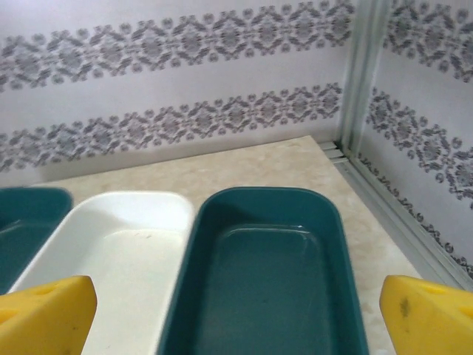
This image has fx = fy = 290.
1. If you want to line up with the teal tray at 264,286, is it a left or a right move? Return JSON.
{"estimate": "right"}
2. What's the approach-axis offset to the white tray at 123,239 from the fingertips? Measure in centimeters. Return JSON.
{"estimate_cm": 25.9}
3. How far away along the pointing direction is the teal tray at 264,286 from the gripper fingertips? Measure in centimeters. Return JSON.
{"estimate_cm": 17.7}
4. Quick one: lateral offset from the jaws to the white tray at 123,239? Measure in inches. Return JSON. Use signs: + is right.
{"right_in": -6.2}
